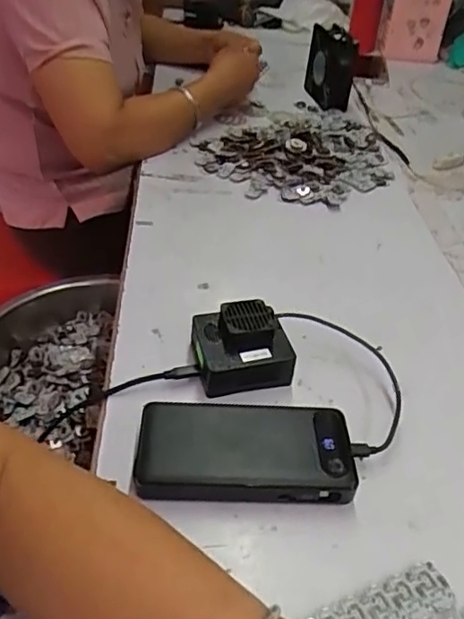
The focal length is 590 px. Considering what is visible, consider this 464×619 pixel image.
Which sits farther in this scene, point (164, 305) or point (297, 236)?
point (297, 236)

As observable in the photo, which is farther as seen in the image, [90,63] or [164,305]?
[90,63]

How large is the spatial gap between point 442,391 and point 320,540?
194 mm

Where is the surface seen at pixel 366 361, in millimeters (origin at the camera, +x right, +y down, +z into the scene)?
(120, 46, 526)

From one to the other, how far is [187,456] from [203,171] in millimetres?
495

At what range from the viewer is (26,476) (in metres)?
0.302

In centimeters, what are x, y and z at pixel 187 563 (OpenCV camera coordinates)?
(-2.2, 12.6, 29.6)

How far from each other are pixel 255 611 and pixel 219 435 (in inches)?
6.22

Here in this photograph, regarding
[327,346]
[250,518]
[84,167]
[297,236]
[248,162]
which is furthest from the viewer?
[84,167]

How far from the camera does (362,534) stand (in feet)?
1.347

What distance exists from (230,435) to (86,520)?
0.158 metres

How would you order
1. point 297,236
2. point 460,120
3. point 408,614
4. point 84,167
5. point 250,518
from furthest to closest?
1. point 460,120
2. point 84,167
3. point 297,236
4. point 250,518
5. point 408,614

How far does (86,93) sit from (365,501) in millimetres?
637

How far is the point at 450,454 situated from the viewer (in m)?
0.473

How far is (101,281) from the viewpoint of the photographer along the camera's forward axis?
0.961 m

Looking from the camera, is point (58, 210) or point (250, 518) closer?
point (250, 518)

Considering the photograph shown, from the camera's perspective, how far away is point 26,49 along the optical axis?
73.1cm

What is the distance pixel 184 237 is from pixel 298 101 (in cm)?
52.5

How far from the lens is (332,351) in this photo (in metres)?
0.543

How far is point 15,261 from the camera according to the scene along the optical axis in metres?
1.070

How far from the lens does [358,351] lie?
1.760 ft

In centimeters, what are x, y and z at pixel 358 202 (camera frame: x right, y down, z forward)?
(17.1, -14.4, 78.8)

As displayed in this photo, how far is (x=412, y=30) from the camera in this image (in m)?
1.335
